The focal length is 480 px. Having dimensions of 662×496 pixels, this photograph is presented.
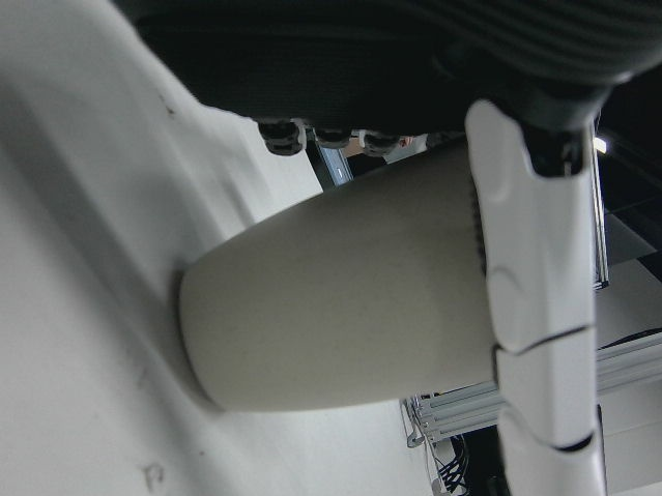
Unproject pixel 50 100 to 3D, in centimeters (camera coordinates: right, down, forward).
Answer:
(-7.6, -4.0, 12.9)

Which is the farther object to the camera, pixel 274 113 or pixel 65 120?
pixel 65 120

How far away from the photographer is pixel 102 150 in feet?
0.478

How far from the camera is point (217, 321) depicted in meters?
0.131

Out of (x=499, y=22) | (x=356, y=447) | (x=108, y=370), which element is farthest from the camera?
(x=356, y=447)

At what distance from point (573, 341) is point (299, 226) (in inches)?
2.65

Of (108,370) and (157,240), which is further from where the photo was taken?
(157,240)

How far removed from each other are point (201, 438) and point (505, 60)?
0.431 ft

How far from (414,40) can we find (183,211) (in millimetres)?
133

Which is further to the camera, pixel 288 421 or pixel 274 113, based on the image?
pixel 288 421

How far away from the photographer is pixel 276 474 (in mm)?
185

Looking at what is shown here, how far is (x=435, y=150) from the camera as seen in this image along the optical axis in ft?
0.380

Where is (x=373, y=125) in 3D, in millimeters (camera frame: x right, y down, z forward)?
(9, -25, 98)

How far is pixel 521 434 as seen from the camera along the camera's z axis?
0.319 feet

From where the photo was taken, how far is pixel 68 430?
0.099 meters

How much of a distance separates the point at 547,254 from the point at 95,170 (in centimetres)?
12.3

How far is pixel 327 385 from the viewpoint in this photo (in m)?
0.121

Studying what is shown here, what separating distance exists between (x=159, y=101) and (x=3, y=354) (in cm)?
13.7

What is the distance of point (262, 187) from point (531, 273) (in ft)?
0.821

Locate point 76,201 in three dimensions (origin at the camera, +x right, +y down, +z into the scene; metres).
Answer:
(-0.067, -0.012, 0.126)

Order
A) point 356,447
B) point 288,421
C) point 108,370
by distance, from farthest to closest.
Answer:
point 356,447 → point 288,421 → point 108,370

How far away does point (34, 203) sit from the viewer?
4.37 inches

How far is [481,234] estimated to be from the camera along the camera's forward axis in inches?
3.87
